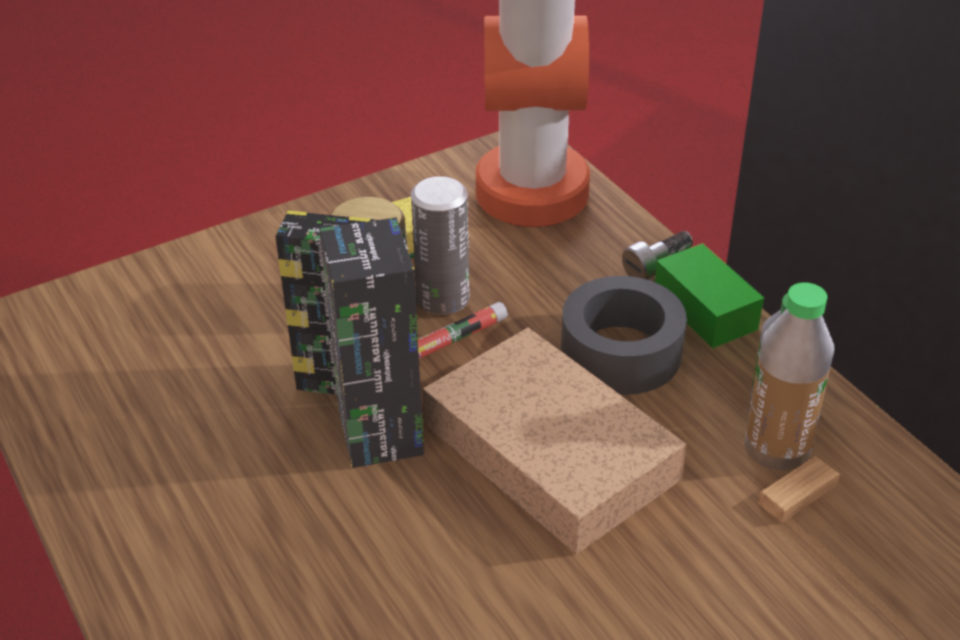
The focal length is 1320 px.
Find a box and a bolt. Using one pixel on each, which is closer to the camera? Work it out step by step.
Box: pixel (374, 339), depth: about 105.8 cm
Bolt: pixel (647, 256), depth: about 131.5 cm
Comparison: 105.8 < 131.5
Closer: box
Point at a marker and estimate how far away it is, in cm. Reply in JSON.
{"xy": [461, 329], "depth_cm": 126.3}
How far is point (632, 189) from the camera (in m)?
2.602
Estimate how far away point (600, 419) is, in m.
1.127
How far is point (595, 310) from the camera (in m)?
1.262
